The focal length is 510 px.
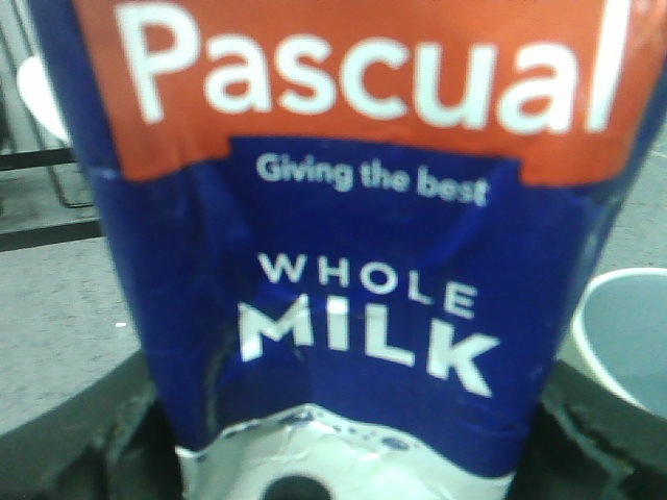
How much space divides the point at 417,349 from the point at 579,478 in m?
0.029

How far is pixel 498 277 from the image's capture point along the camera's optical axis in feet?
0.200

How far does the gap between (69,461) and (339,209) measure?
0.156 feet

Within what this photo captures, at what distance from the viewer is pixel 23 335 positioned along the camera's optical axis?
278 mm

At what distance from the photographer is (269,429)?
3.37 inches

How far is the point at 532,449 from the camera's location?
8.1 cm

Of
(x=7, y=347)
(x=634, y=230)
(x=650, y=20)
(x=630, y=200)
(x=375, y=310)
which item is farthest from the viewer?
(x=630, y=200)

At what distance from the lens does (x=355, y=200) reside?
6.1 cm

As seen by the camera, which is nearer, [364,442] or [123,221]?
[123,221]

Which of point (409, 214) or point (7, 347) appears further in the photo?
point (7, 347)

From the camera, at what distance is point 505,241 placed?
0.058 meters

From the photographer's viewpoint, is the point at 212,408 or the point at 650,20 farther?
the point at 212,408

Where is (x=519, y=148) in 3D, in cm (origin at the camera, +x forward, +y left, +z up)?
(5.2, -1.9, 0.8)

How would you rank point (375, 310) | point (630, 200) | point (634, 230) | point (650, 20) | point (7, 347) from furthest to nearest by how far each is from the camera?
point (630, 200)
point (634, 230)
point (7, 347)
point (375, 310)
point (650, 20)

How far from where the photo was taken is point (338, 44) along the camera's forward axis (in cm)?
5.0

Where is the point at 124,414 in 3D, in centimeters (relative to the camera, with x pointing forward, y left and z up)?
(7.5, 3.1, -2.7)

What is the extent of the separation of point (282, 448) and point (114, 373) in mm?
31

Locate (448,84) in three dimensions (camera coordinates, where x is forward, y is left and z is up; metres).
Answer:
(0.051, -0.011, 0.014)

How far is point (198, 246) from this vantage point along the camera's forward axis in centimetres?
6.5

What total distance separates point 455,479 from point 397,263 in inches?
1.80

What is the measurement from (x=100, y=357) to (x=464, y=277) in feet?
0.834

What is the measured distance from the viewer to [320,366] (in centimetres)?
7.8

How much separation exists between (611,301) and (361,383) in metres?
0.148
